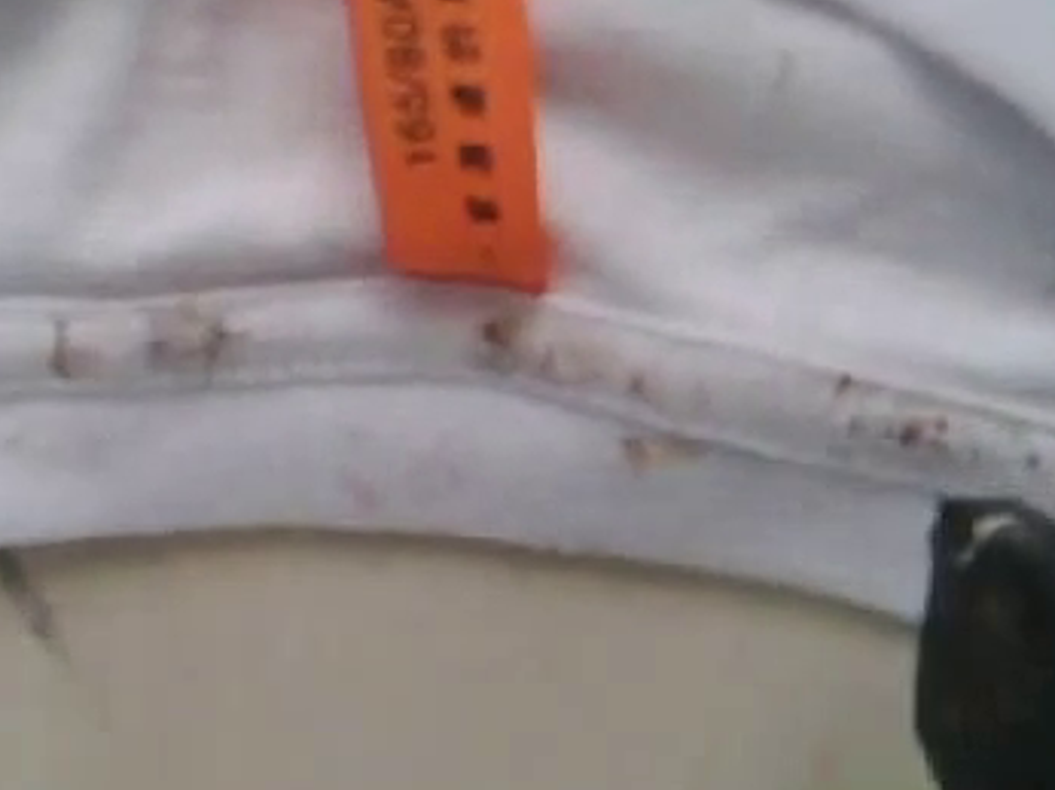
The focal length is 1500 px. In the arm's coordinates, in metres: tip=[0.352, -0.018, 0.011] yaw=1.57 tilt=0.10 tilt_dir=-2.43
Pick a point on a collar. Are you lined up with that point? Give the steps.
Collar: pixel (254, 385)
Where the gripper would land: (342, 484)
Error right in the image ≈ -0.008 m
Error up in the image ≈ 0.010 m
Image right, in the arm's axes = (cos(yaw), sin(yaw)) = (cos(1.57), sin(1.57)) = (0.001, 1.000)
Image up, in the arm's axes = (-sin(yaw), cos(yaw)) = (-1.000, 0.001)
Move = error right × image right + error up × image up = -0.008 × (0.001, 1.000) + 0.010 × (-1.000, 0.001) = (-0.010, -0.008) m
Target = tip + move = (0.352, -0.018) + (-0.010, -0.008) = (0.342, -0.026) m
Length of the move = √((-0.010)² + (-0.008)²) = 0.013 m
Lined up (within 0.02 m)? 0.013 < 0.02, so yes
